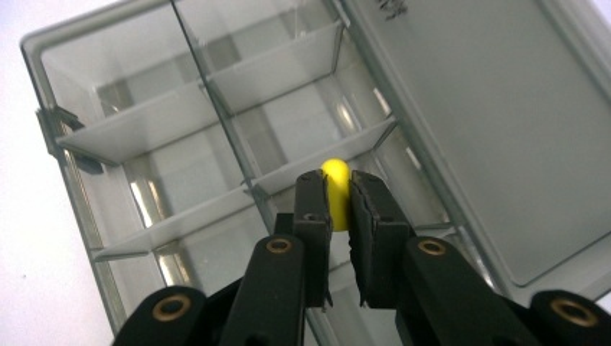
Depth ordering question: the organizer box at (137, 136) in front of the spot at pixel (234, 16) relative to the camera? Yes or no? Yes
